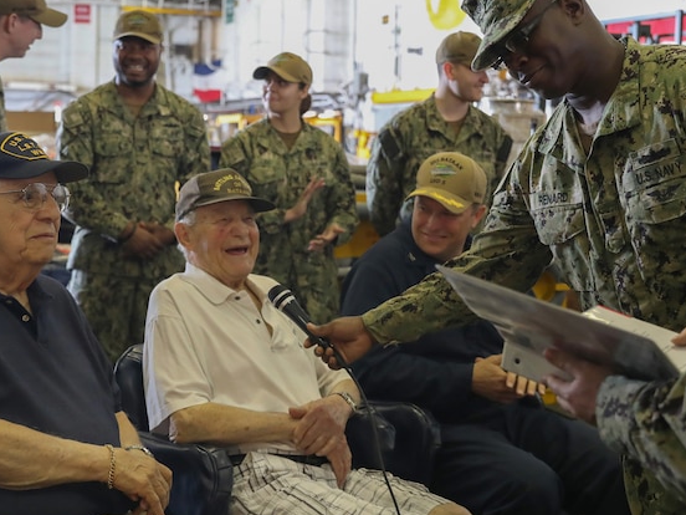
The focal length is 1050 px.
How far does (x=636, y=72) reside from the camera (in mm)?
1997

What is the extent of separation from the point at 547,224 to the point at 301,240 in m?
2.59

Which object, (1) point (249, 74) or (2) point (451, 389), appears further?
(1) point (249, 74)

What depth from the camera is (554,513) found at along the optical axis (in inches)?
113

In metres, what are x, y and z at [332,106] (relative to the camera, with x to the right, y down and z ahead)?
(-0.15, -2.18, 15.11)

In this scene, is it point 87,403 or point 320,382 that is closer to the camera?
point 87,403

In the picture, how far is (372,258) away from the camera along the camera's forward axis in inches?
127

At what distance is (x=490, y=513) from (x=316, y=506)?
2.12 feet

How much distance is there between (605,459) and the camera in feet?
10.2

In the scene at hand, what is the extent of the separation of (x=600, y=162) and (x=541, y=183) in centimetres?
18

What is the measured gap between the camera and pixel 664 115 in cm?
193

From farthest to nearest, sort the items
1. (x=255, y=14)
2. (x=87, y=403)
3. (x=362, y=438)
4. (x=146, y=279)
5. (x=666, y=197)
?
(x=255, y=14), (x=146, y=279), (x=362, y=438), (x=87, y=403), (x=666, y=197)

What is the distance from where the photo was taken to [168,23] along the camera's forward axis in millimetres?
22367

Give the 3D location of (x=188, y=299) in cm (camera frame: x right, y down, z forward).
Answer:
(-41, 11, 278)

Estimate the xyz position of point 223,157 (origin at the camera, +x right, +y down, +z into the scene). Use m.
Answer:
(-0.54, -0.45, 4.70)

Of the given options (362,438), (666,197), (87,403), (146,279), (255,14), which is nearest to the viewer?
(666,197)

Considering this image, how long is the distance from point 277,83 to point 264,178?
0.45 meters

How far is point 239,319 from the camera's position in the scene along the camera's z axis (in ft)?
9.28

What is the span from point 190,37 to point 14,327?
21.0 m

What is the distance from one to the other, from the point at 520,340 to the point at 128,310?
2904 millimetres

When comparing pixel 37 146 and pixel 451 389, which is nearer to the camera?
pixel 37 146

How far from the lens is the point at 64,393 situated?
2300 mm

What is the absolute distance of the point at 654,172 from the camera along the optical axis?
1.93 metres
